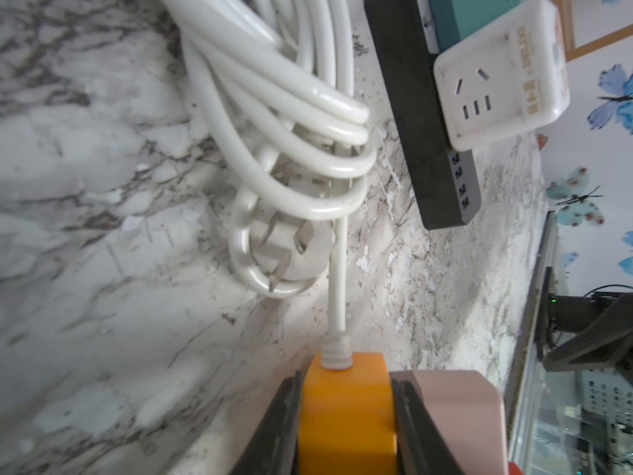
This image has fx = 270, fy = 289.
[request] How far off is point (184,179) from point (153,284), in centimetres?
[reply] 3.4 centimetres
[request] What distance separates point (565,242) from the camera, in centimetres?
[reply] 64.7 centimetres
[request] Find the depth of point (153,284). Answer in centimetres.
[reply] 9.1 centimetres
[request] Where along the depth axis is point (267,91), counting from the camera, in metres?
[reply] 0.082 metres
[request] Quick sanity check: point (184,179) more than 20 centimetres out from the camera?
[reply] no
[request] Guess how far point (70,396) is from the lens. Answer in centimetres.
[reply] 7.9 centimetres
